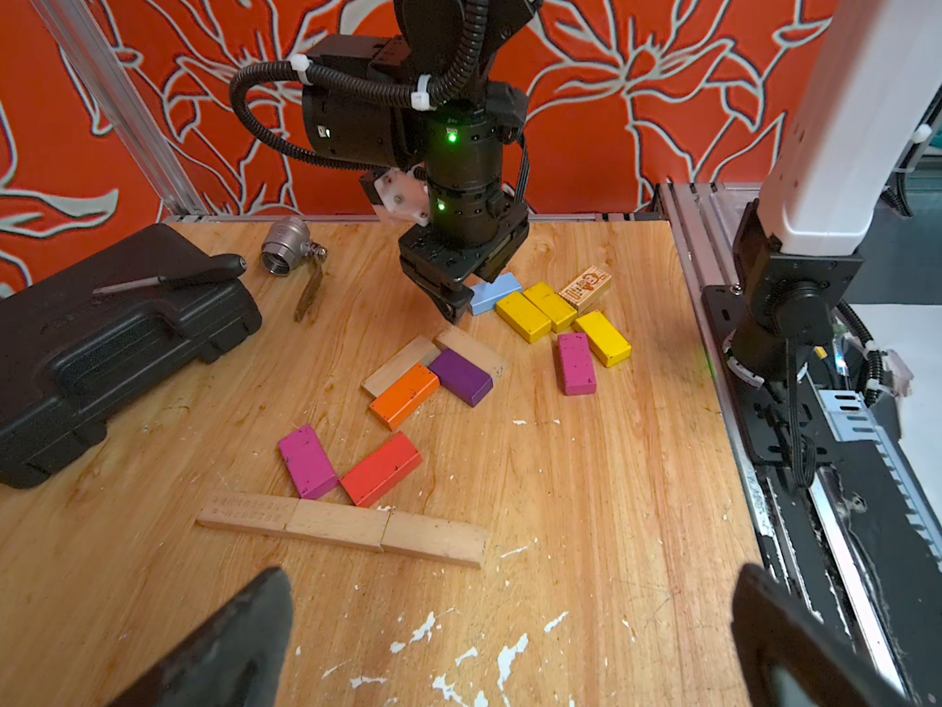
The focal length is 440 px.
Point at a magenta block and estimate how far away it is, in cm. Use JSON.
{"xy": [308, 461], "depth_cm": 37.3}
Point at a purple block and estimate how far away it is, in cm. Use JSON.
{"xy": [461, 376], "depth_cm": 42.2}
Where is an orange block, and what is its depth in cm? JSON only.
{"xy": [404, 396], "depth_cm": 41.3}
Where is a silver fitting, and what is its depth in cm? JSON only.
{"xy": [289, 255], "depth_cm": 53.6}
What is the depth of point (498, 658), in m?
0.289
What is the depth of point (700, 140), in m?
0.610
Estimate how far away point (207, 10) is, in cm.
53.9
